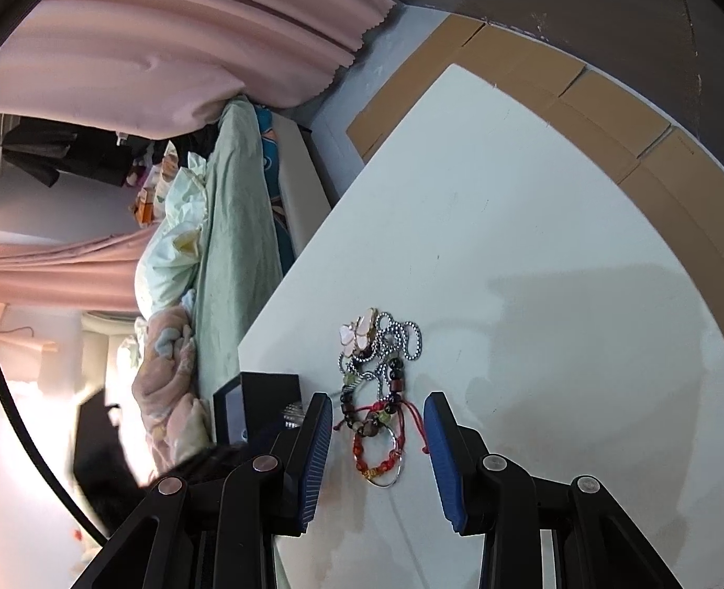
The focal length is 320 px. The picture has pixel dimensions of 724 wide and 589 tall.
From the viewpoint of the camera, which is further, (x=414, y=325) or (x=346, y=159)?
(x=346, y=159)

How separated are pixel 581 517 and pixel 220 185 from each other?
925mm

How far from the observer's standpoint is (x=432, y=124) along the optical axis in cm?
20.6

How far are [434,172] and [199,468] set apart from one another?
10.27 inches

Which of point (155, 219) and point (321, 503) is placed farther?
point (155, 219)

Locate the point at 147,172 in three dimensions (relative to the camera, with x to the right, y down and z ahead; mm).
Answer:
(-1561, -924, 1851)

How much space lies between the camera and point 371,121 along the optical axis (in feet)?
3.525

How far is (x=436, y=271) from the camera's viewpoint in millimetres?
189

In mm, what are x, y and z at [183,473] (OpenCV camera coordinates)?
(-130, 124, 179)

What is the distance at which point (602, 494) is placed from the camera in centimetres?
4.8

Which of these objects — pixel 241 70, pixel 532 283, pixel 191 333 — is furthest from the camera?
pixel 241 70

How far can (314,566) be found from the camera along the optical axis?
0.759 ft

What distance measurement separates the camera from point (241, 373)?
262 millimetres

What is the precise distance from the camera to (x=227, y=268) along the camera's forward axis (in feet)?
1.920

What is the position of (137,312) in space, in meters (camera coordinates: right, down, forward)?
(-1.680, 0.092, 1.985)

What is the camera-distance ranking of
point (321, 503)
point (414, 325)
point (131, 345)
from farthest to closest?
point (131, 345) > point (321, 503) > point (414, 325)

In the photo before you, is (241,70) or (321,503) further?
(241,70)

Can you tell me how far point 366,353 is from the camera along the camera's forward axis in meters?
0.223

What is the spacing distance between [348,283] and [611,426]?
20.7 cm

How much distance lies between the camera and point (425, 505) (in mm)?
162

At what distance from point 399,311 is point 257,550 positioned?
173 mm

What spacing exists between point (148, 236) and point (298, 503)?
203.6 cm

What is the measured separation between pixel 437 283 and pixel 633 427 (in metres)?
0.132
